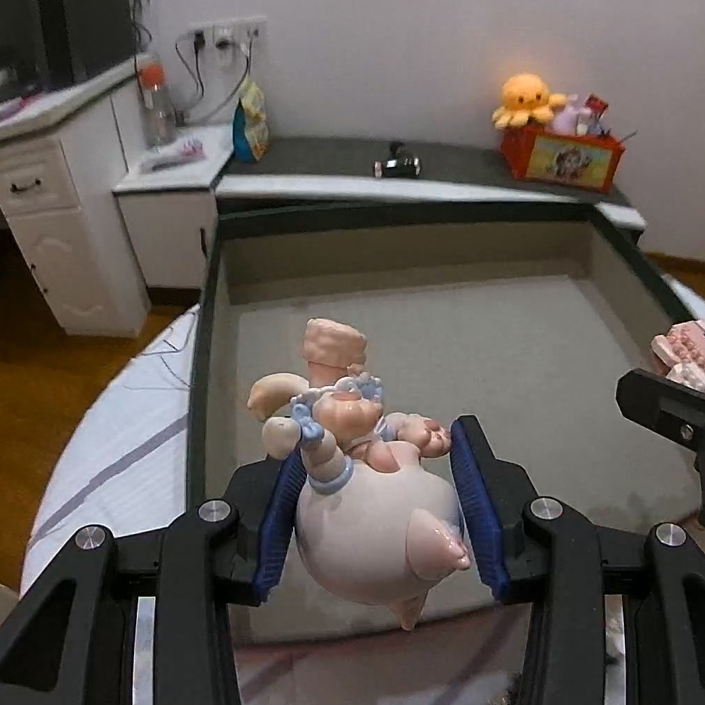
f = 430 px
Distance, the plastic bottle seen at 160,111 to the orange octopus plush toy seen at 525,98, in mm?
Best guess: 1039 mm.
